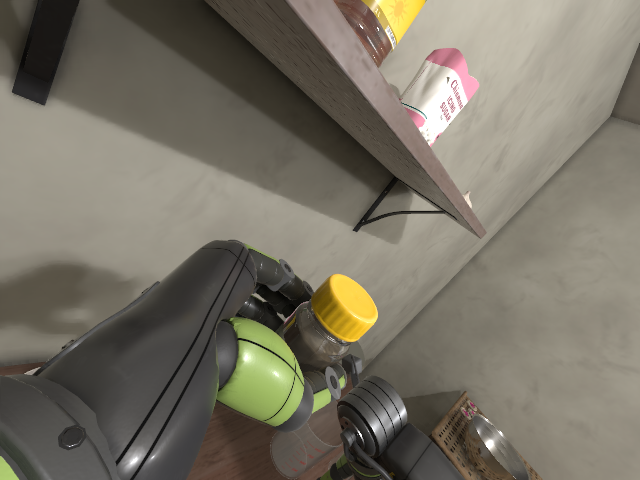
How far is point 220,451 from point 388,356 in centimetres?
171.9

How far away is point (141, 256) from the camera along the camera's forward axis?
1.531 ft

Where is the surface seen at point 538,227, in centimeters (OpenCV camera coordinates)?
(131.5, -7.5, 163.0)

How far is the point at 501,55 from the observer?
0.665 metres

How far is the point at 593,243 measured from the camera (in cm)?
147.2

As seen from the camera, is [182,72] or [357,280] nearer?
[182,72]

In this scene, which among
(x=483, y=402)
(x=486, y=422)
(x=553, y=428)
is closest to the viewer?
(x=486, y=422)

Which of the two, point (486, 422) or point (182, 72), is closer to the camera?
point (182, 72)

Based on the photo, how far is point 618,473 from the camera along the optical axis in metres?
1.277

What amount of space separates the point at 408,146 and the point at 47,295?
56.5cm

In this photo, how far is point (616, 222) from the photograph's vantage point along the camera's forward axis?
143.3 cm

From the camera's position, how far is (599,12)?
789 millimetres

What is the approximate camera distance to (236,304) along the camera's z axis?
108 millimetres

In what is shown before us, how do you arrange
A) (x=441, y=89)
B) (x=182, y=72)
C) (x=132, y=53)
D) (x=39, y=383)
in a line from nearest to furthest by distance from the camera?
1. (x=39, y=383)
2. (x=132, y=53)
3. (x=182, y=72)
4. (x=441, y=89)

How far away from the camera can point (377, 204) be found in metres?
0.764

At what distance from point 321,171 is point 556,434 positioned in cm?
190.6

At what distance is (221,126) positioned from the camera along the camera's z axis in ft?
1.332

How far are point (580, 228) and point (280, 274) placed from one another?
78.91 inches

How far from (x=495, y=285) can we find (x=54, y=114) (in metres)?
2.032

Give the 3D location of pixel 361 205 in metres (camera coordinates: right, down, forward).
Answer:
(0.112, -0.093, 0.733)

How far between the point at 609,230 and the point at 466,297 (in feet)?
2.619

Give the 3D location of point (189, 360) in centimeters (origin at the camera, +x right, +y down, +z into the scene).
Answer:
(-3.5, 3.2, 7.3)

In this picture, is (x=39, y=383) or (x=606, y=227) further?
(x=606, y=227)
